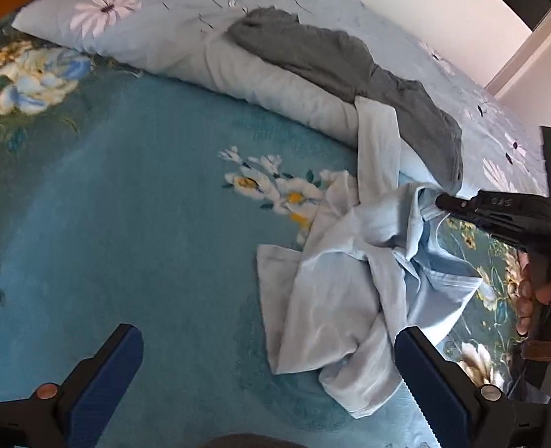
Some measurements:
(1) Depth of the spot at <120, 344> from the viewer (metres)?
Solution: 0.08 m
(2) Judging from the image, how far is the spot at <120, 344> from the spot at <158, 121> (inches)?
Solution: 14 in
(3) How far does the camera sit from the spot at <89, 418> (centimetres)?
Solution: 6 cm
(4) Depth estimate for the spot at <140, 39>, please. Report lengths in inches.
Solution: 14 in
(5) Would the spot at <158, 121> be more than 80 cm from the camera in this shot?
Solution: nope
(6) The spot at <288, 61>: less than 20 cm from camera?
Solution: nope
